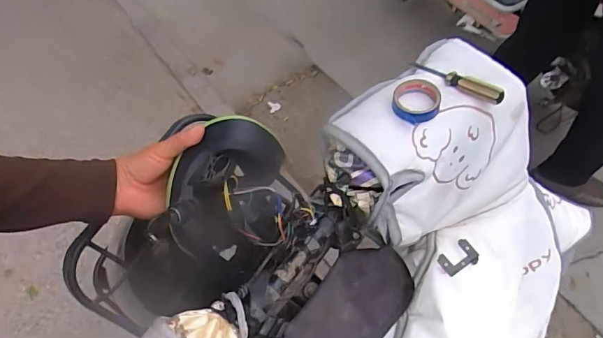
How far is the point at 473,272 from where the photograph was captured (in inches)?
21.29

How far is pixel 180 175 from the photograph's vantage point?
47.1cm

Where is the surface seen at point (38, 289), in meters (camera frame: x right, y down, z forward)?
(-0.802, 0.368, 1.350)

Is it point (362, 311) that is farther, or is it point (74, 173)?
point (362, 311)

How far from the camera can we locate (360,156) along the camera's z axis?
0.470 meters

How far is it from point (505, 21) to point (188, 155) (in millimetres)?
1551

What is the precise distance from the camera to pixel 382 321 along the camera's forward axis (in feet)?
1.732

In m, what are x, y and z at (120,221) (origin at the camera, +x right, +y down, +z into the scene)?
(-0.248, 0.071, 0.605)

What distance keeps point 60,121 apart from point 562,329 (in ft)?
6.096

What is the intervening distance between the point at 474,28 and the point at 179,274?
1.532 meters

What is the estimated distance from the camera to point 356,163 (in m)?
0.475

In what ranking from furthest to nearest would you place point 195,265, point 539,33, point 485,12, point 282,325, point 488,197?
point 485,12
point 539,33
point 195,265
point 488,197
point 282,325

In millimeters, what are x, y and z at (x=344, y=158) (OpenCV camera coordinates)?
(47, -12, 477)

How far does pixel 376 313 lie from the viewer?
52.9cm

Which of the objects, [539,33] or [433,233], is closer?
[433,233]

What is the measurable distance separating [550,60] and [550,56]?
1.3 centimetres

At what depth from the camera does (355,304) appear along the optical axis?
0.536 m

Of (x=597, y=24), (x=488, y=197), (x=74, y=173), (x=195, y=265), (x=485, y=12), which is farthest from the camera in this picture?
(x=485, y=12)

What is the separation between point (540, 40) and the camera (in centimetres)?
138.2

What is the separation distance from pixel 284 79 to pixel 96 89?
74.0 centimetres

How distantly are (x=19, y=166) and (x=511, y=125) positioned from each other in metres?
0.527

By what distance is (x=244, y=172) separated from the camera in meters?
0.505

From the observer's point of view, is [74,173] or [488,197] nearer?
[74,173]
